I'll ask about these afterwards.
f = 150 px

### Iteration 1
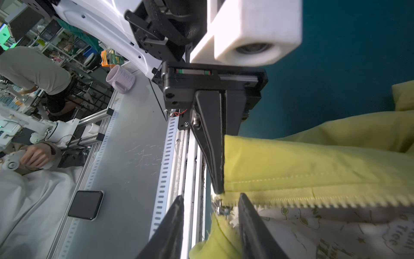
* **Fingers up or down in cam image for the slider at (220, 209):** down

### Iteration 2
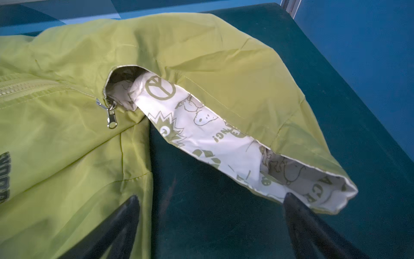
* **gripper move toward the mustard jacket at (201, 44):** left: 0.00 metres / up: 0.08 metres / forward: 0.12 metres
